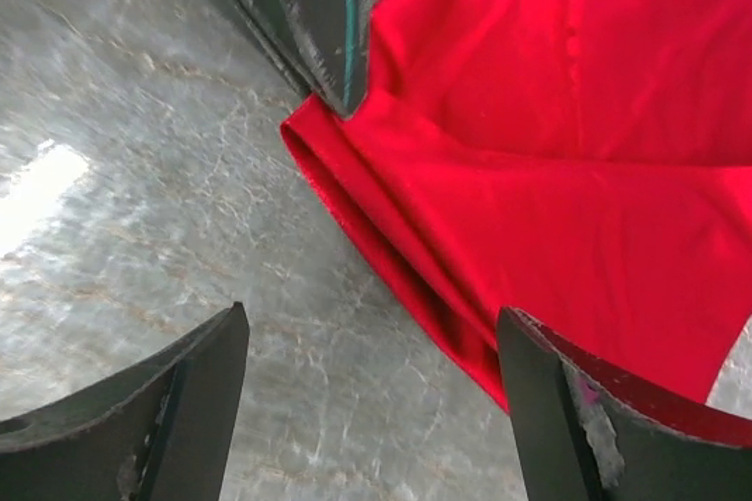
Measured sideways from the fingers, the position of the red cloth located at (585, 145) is 10 centimetres right.
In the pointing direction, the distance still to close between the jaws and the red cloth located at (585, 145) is 11 centimetres.
